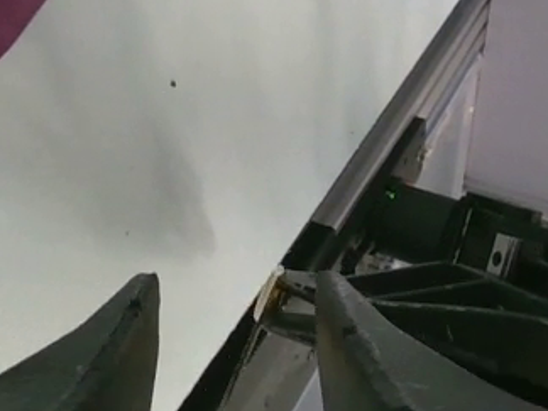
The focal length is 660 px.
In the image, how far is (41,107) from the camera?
0.690 ft

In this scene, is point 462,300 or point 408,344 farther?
point 462,300

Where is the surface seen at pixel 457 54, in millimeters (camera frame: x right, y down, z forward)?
(184, -151, 674)

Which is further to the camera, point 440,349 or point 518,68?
point 518,68

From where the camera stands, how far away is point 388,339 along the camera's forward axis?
104mm

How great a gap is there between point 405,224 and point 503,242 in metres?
0.079

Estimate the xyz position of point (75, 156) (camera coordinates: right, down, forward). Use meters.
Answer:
(-0.071, -0.017, 0.232)

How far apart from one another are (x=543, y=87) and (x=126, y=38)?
64.9 cm

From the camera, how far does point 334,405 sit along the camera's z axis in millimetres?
114

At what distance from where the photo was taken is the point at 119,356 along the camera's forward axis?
3.77 inches

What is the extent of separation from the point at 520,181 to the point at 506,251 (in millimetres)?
427

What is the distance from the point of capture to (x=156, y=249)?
0.295 meters

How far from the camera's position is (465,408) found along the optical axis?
76 millimetres

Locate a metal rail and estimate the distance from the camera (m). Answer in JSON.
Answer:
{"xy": [389, 136], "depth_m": 0.553}

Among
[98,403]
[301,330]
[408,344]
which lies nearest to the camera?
[98,403]

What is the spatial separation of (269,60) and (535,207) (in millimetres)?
656

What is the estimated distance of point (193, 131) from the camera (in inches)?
11.56

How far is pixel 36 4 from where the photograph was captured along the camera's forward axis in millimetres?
167
